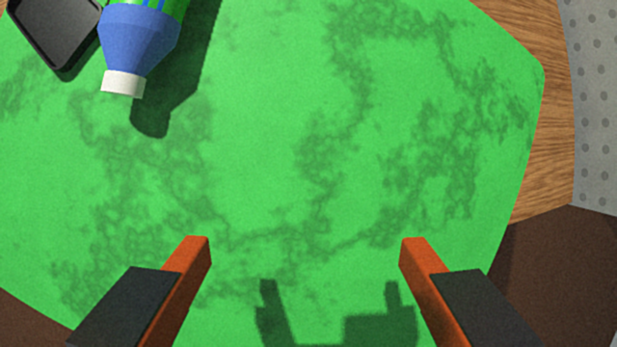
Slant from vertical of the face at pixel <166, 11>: 37°
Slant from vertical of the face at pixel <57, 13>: 90°
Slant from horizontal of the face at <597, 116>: 90°
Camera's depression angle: 77°
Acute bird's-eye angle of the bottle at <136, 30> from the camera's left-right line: 78°
